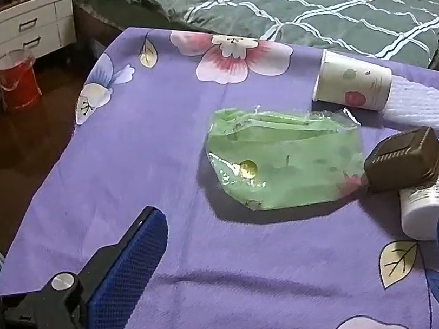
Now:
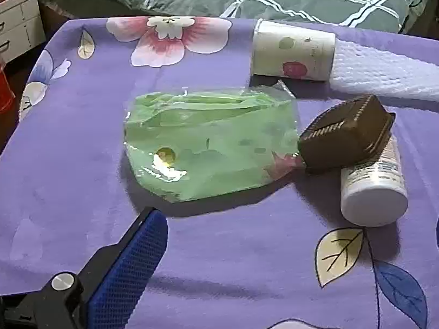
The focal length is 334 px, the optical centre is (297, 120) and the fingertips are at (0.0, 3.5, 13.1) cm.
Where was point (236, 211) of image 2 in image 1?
[309, 221]
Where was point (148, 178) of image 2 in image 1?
[233, 187]
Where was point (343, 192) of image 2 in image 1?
[404, 209]
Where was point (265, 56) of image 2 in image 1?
[330, 84]
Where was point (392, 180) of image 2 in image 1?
out of view
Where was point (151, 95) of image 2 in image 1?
[227, 110]
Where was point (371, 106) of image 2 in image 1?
[430, 136]
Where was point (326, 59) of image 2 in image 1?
[383, 91]
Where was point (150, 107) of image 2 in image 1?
[229, 122]
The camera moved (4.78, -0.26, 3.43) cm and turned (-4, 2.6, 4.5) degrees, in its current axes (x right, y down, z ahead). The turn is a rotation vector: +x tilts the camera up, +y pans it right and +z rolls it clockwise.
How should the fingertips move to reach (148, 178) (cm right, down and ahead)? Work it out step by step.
Match in image 1: (233, 187)
Lens distortion: too large to triangulate
Depth ≈ 21.6 cm
Right of the camera ≈ -10.5 cm
Down from the camera ≈ 4.1 cm
Offset = (right, down, depth) - fingertips = (-10.5, 4.1, 21.6) - (0.0, 3.5, 13.1) = (-10.5, 0.6, 8.5) cm
If I closed now, would that point be between the fingertips? no
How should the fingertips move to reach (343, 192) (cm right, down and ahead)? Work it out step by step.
Match in image 1: (404, 209)
Lens distortion: too large to triangulate
Depth ≈ 22.3 cm
Right of the camera = (x - centre x) * depth / focal length = (343 - 297) * 22.3 / 334 = 3.1 cm
Down from the camera = (y - centre y) * depth / focal length = (192 - 120) * 22.3 / 334 = 4.8 cm
Offset = (right, down, depth) - fingertips = (3.1, 4.8, 22.3) - (0.0, 3.5, 13.1) = (3.1, 1.3, 9.2) cm
If I closed now, would that point be between the fingertips? no
